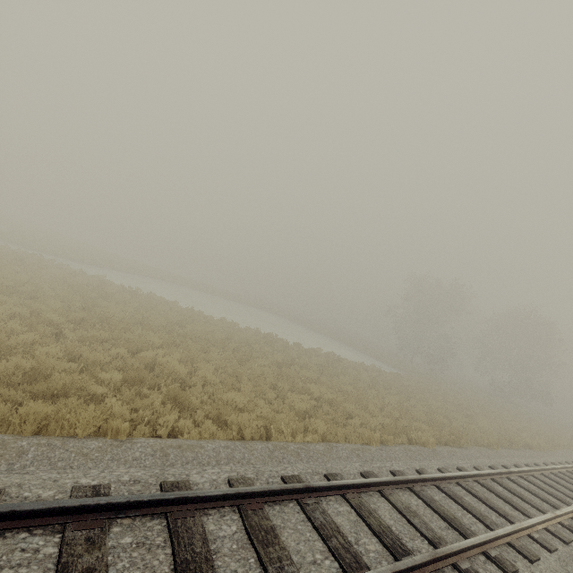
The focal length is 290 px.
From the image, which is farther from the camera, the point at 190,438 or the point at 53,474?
the point at 190,438

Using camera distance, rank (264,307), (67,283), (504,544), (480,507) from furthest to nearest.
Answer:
1. (264,307)
2. (67,283)
3. (480,507)
4. (504,544)

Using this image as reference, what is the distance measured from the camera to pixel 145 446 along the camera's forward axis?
509 cm

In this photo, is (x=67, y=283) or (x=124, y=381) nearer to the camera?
(x=124, y=381)

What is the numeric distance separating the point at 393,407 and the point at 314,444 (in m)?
8.05

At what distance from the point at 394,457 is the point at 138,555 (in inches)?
284

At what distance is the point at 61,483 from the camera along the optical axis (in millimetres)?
3660

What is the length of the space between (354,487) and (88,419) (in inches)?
202

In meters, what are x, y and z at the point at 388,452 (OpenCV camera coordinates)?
(2.99, 4.89, 8.44)

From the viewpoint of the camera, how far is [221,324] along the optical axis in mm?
19984

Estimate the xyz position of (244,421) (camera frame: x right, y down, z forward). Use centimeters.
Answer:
(-106, 344, 730)

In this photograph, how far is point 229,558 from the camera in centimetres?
346

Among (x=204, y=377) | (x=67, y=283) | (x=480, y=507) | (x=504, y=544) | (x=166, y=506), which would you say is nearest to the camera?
(x=166, y=506)

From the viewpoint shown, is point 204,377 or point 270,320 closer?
point 204,377

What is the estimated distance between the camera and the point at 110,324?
11.5 m

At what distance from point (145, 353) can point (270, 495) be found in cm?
684

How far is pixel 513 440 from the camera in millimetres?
14984

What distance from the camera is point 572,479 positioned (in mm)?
11688
